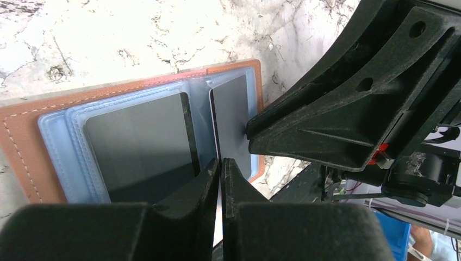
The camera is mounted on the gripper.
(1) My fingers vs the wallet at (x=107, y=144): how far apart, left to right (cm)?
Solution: It comes to 5.1 cm left.
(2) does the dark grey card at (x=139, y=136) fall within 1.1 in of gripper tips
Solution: Nope.
